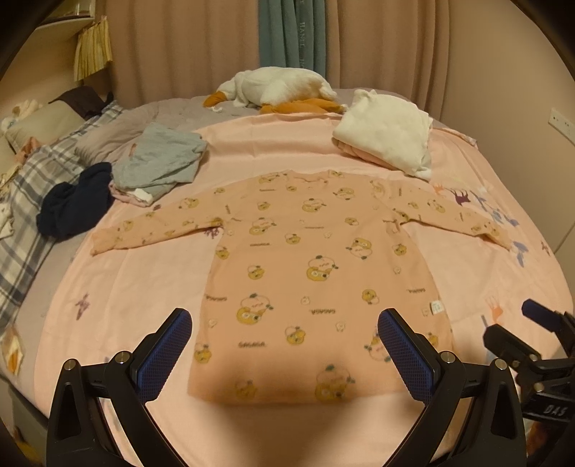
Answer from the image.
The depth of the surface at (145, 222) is 16.6 in.
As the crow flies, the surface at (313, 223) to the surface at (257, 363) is 10.2 in.
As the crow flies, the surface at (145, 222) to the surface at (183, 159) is 8.3 in.
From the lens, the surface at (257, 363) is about 9.2 in away.
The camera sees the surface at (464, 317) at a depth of 9.7 in.
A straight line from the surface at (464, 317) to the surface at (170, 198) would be 25.5 in long.
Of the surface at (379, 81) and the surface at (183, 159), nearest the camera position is the surface at (183, 159).
